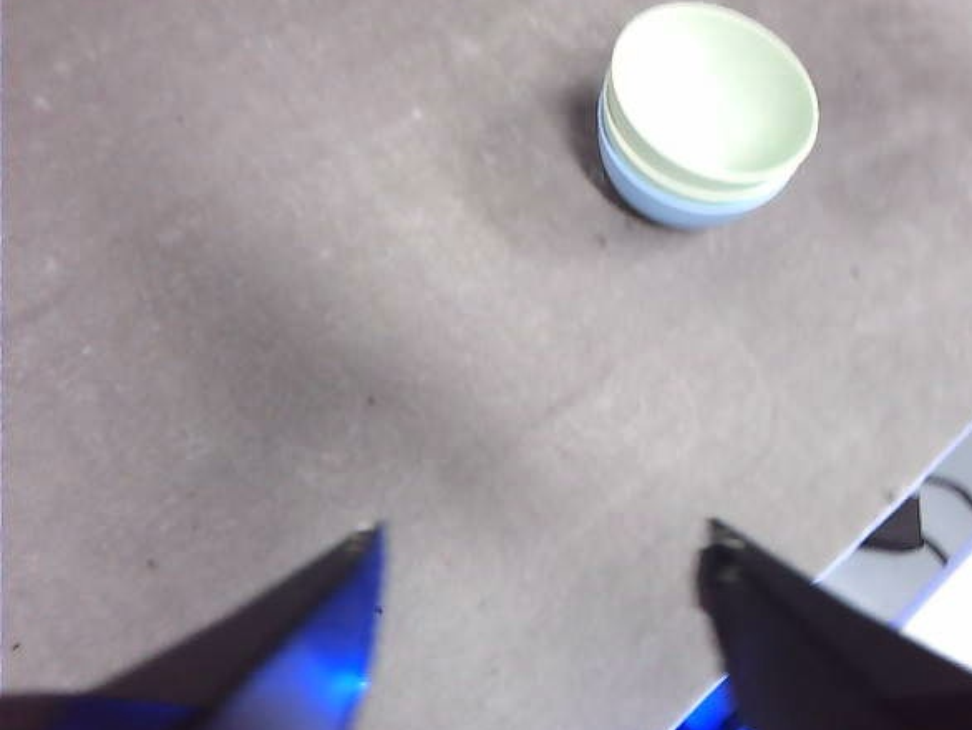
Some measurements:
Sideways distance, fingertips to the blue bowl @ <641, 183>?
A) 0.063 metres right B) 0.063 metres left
A
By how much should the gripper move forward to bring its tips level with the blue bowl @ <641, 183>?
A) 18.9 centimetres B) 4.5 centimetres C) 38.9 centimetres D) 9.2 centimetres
C
